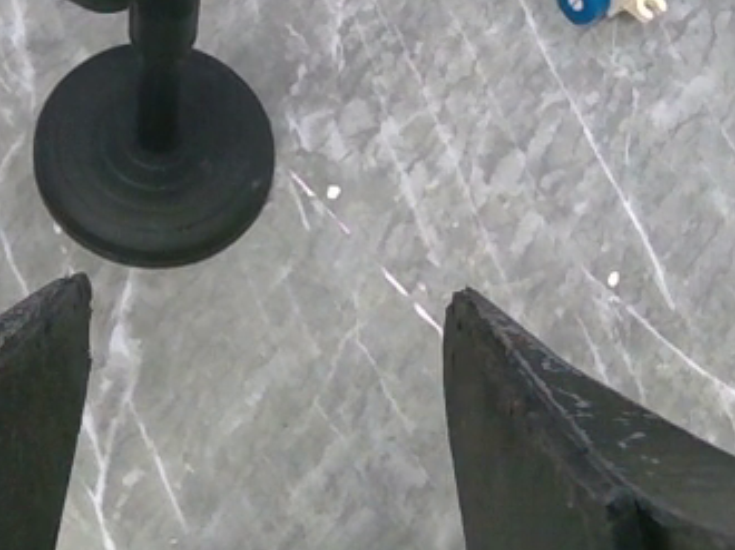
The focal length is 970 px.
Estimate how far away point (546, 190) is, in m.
0.480
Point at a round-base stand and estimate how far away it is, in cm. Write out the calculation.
Position in the image: (152, 208)
Opposite edges: (33, 146), (273, 169)
Apparent span = √((273 - 33)² + (169 - 146)²) = 241 px
Real span ≈ 10.9 cm
Distance = focal length · real span / apparent span = 970 · 10.9 / 241 = 43.9 cm
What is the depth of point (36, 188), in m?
0.436
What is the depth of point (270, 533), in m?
0.398
